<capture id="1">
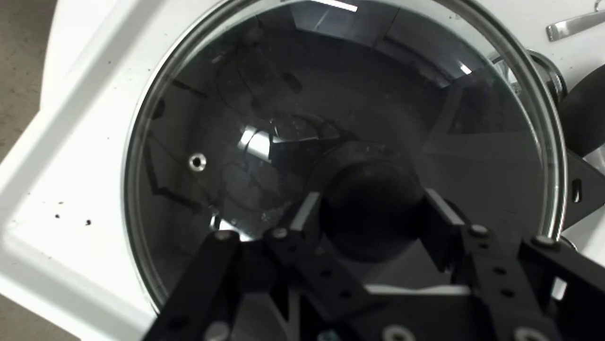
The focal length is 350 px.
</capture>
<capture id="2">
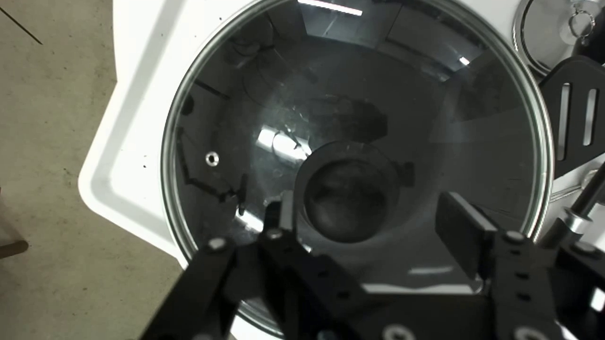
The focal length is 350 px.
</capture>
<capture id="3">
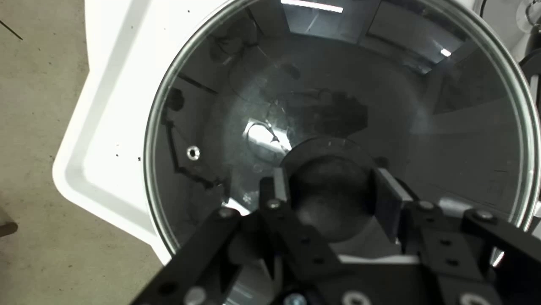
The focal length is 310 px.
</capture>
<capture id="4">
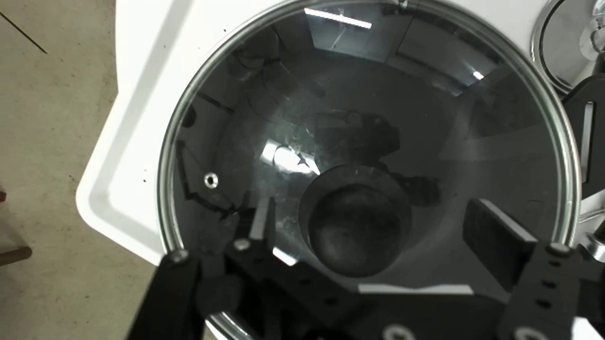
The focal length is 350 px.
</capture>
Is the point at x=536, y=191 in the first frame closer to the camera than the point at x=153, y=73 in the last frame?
Yes.
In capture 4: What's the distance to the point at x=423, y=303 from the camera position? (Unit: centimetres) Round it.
9
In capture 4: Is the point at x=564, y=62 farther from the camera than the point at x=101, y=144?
No.
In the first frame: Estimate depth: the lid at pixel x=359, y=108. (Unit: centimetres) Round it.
20
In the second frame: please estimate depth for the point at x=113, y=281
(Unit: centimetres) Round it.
133
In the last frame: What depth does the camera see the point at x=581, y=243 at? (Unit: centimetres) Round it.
30
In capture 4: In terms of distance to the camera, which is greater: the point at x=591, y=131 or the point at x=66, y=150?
point at x=66, y=150
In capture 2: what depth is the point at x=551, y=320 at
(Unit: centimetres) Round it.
7
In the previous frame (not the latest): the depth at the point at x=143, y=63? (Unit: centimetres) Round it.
31
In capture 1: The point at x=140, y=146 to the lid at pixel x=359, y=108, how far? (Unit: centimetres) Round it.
13
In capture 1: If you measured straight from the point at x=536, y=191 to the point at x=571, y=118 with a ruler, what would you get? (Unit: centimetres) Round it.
14
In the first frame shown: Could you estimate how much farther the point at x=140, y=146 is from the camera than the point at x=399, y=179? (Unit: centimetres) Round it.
4
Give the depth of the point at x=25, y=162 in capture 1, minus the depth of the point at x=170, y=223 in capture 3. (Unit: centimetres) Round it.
7
